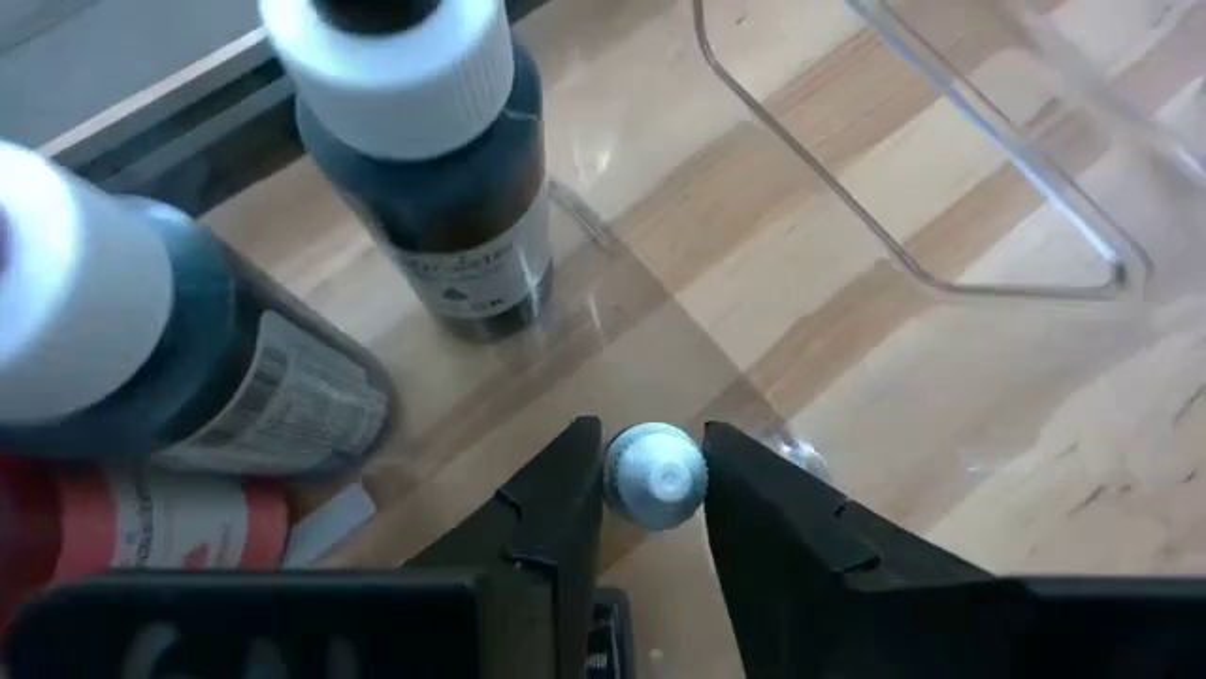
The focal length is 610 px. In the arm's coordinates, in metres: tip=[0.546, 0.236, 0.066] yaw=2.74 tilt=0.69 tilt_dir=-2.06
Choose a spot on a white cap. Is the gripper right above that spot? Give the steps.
White cap: pixel (419, 91)
Going straight down, the gripper lands at: (664, 451)
Error right in the image ≈ -0.037 m
Error up in the image ≈ 0.035 m
Image right, in the arm's axes = (cos(yaw), sin(yaw)) = (cos(2.74), sin(2.74)) = (-0.920, 0.391)
Image up, in the arm's axes = (-sin(yaw), cos(yaw)) = (-0.391, -0.920)
Move = error right × image right + error up × image up = -0.037 × (-0.920, 0.391) + 0.035 × (-0.391, -0.920) = (0.020, -0.047) m
New position = tip + move = (0.546, 0.236) + (0.020, -0.047) = (0.566, 0.189) m
Distance to move = √(0.020² + (-0.047)²) = 0.051 m
Lined up (within 0.02 m)? 0.051 ≥ 0.02, so no
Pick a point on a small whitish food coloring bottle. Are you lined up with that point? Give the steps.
Small whitish food coloring bottle: pixel (656, 470)
Going straight down, the gripper lands at: (664, 451)
Error right in the image ≈ -0.003 m
Error up in the image ≈ -0.006 m
Image right, in the arm's axes = (cos(yaw), sin(yaw)) = (cos(2.74), sin(2.74)) = (-0.920, 0.391)
Image up, in the arm's axes = (-sin(yaw), cos(yaw)) = (-0.391, -0.920)
Move = error right × image right + error up × image up = -0.003 × (-0.920, 0.391) + (-0.006) × (-0.391, -0.920) = (0.005, 0.004) m
New position = tip + move = (0.546, 0.236) + (0.005, 0.004) = (0.551, 0.240) m
Distance to move = √(0.005² + 0.004²) = 0.006 m
Lined up (within 0.02 m)? 0.006 < 0.02, so yes
